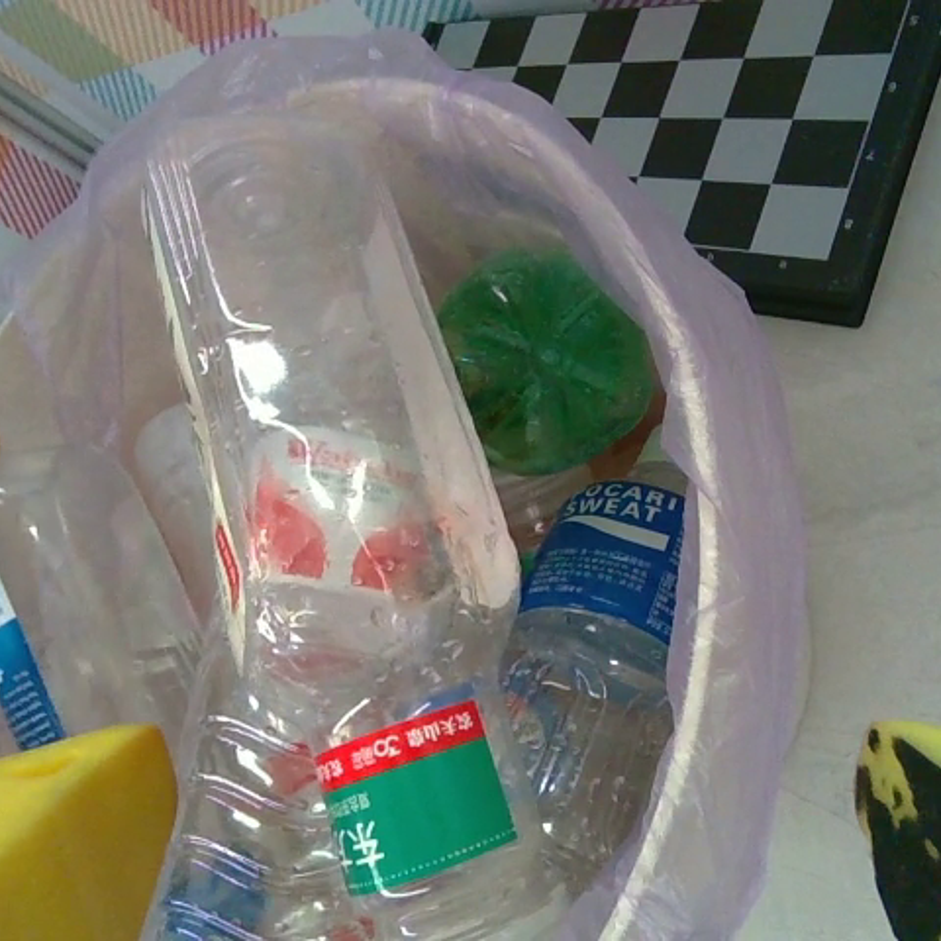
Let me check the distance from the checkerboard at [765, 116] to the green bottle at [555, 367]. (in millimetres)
About 319 mm.

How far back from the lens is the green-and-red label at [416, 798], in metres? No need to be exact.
0.14 m.

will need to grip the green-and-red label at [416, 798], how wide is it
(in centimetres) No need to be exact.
Maybe 3 cm.

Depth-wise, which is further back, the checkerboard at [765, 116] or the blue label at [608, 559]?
Farther: the checkerboard

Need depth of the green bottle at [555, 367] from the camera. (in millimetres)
Looks like 198 mm.

